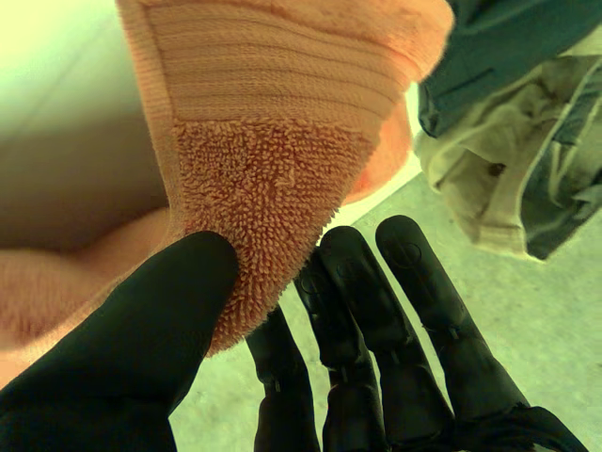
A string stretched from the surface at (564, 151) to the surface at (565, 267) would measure 9 inches.
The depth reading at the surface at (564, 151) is 15 inches.
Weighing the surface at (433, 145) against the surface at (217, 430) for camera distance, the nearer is the surface at (433, 145).
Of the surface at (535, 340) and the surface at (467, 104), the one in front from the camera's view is the surface at (467, 104).
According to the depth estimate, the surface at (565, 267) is 21 inches from the camera.
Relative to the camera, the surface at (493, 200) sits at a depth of 15 inches.
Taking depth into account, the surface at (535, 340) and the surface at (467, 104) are 15 inches apart.
